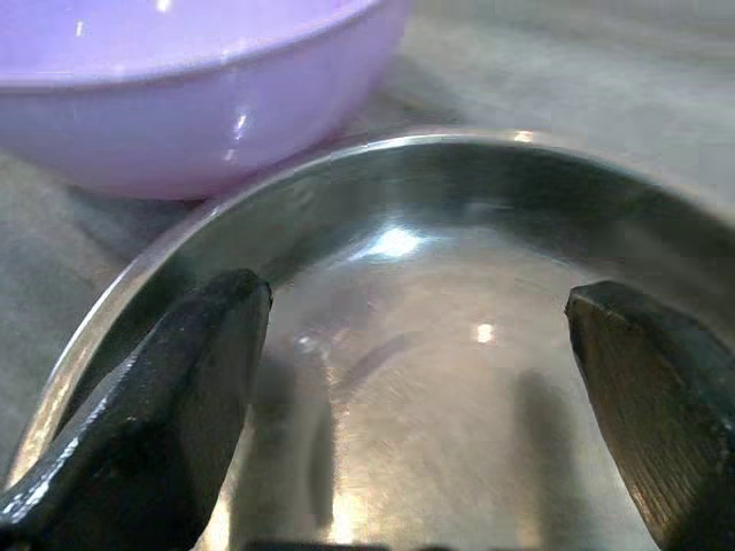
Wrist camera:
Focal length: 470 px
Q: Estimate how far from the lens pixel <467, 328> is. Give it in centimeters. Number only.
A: 13
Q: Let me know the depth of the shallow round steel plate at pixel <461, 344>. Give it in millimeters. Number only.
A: 126
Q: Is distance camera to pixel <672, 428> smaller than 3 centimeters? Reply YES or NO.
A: NO.
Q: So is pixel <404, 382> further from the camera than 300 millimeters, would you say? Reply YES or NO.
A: NO.
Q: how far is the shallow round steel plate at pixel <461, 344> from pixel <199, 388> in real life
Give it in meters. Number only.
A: 0.08
